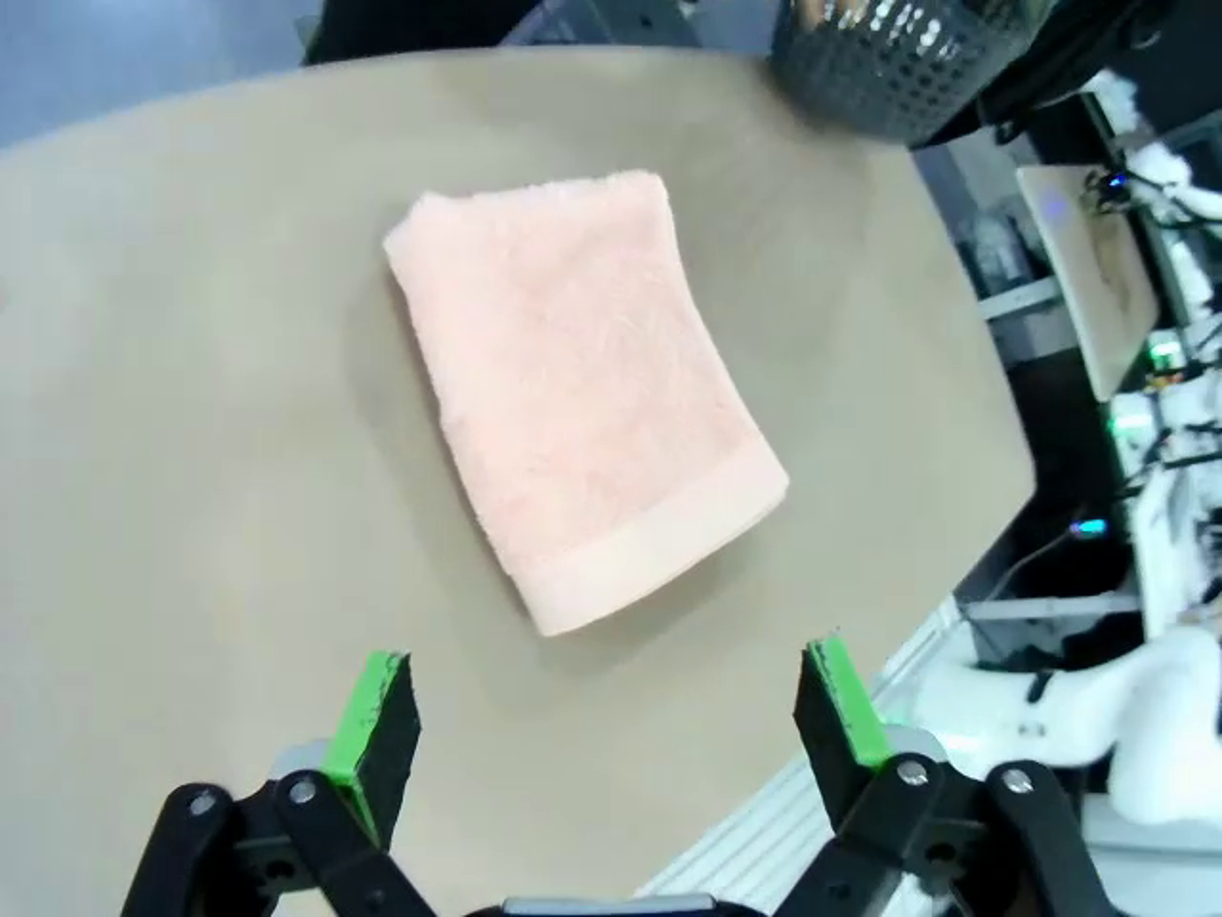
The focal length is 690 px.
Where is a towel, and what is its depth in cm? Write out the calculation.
Location: (573, 407)
Endpoints: (502, 191), (667, 582)
Apparent size = sqrt((667 - 502)^2 + (582 - 191)^2) = 424 px
Real size: about 24.2 cm
Distance = focal length * real size / apparent size = 690 * 24.2 / 424 = 39.4 cm
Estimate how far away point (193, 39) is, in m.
1.131
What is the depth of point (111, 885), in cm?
24.3
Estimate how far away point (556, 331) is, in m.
0.379
